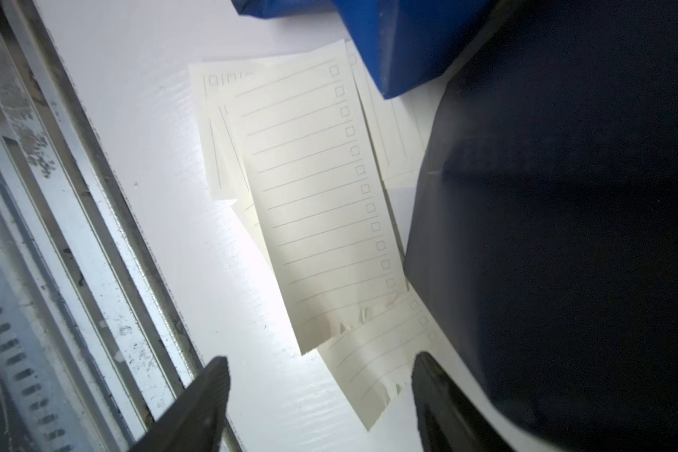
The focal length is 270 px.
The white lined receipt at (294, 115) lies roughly 12 cm from the fingertips.
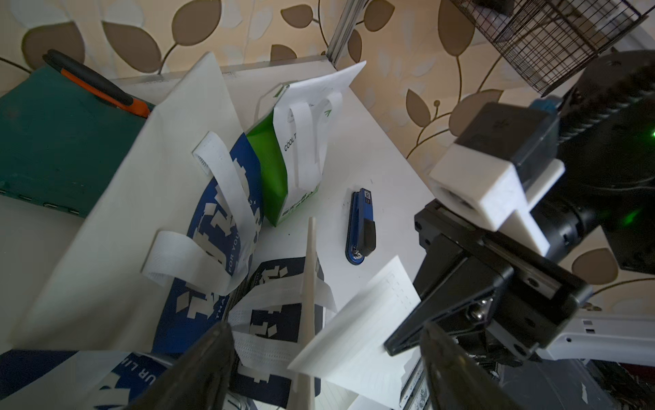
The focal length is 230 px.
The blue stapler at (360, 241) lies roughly 34 cm from the fingertips.
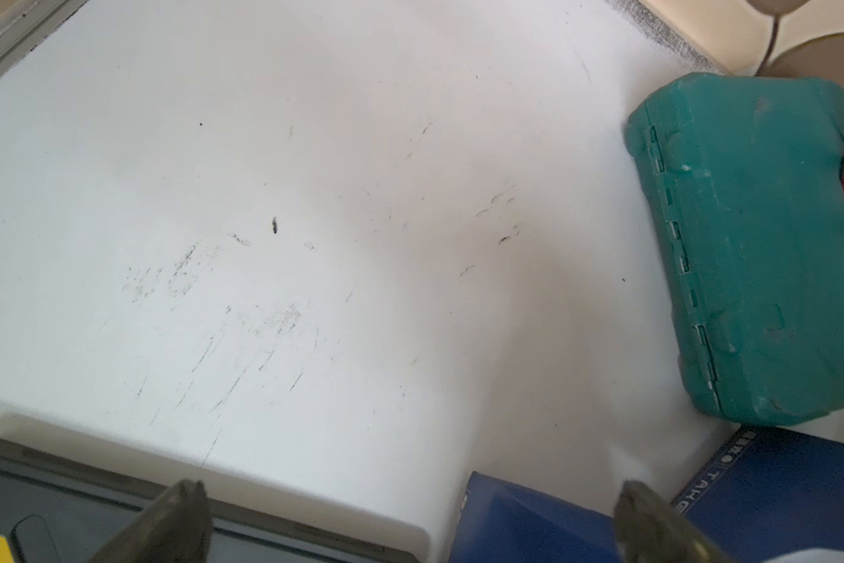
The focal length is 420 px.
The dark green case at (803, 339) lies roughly 33 cm from the fingertips.
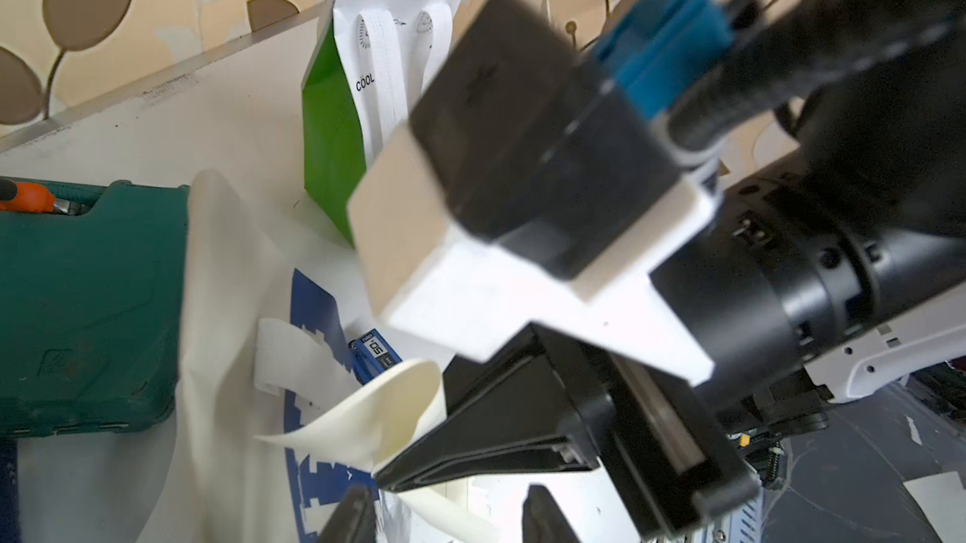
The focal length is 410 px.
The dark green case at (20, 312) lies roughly 35 cm from the fingertips.
